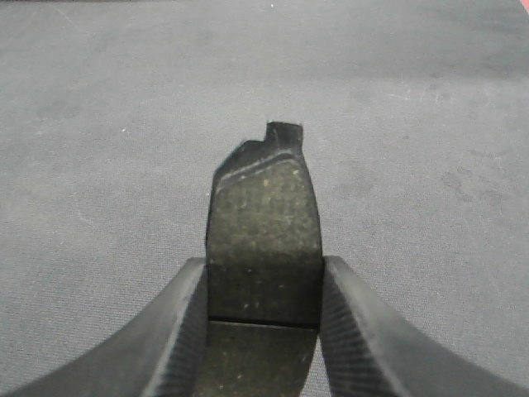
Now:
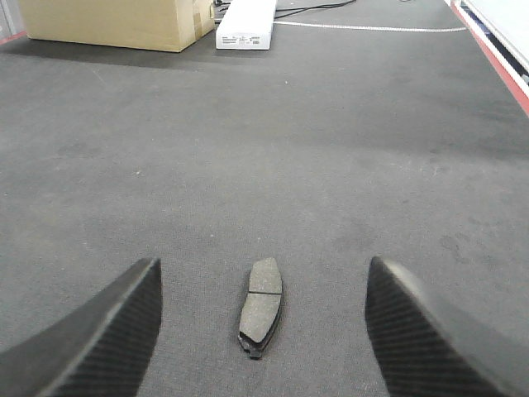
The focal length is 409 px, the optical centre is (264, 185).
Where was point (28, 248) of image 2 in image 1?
[23, 224]
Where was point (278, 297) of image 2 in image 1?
hidden
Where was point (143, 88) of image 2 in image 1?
[117, 28]
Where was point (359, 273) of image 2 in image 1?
[359, 221]
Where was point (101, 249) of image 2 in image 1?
[96, 218]
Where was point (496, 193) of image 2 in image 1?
[500, 119]
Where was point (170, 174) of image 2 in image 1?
[157, 128]
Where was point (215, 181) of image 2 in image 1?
[205, 133]
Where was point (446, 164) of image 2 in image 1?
[448, 89]
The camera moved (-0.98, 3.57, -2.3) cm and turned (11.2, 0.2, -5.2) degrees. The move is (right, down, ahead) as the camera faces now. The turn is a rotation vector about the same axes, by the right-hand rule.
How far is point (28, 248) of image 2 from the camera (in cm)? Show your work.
Same point in image 1: (23, 224)
Lens distortion: small
Corrected for the turn = (23, 224) rotated by (-11.2, -0.2, 5.2) degrees = (7, 284)
Disparity in y = 284 − 248 = 36 px
Pixels from centre = 284 − 185 = 99 px
Depth = (focal length × move down − pixels from centre × move ahead) / disparity = (409 × 3.57 − 99 × (-2.3)) / 36 = (1460.13 − (-227.7)) / 36 = 1687.83 / 36 = 46.9 cm
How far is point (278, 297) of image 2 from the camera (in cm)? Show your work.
Same point in image 1: hidden, so can't triangulate
Depth ≈ 40.0 cm
